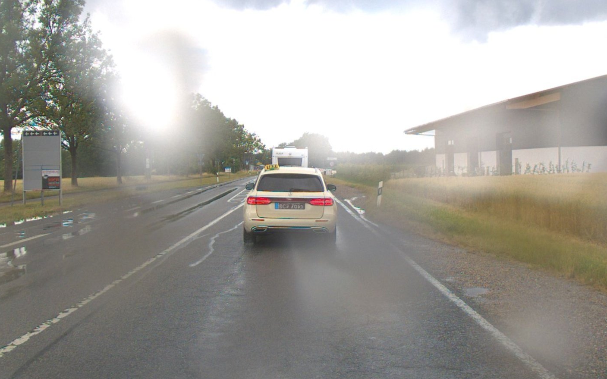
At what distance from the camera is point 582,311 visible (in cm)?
793

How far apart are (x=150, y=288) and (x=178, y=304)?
109 cm

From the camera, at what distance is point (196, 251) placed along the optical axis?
1239 centimetres

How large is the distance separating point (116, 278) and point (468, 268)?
5325 mm

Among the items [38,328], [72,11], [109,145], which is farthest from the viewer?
[109,145]

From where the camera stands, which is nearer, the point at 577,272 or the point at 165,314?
the point at 165,314

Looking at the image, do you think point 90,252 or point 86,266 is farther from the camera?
point 90,252

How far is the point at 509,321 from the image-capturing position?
23.8ft

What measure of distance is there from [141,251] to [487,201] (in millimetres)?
16697

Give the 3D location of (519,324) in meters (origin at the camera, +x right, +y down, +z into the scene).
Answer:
(2.21, 1.32, 7.18)

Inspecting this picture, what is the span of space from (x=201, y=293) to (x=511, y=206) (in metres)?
16.7

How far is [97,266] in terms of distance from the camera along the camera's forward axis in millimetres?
10831

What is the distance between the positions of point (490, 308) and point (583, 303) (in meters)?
1.44

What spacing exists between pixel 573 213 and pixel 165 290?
13.2 meters

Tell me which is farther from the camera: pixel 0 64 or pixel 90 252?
pixel 0 64

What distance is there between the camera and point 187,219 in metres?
20.1

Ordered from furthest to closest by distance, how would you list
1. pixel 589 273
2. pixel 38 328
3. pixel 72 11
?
pixel 72 11 → pixel 589 273 → pixel 38 328

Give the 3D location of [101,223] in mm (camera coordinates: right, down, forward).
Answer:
(-5845, 948, 20185)

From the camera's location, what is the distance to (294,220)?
12.7 meters

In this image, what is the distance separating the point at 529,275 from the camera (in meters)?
10.4

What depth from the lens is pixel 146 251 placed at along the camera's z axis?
12.6 metres

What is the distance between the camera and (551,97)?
62.5 meters

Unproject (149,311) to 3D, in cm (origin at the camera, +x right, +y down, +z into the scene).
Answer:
(-160, 121, 726)
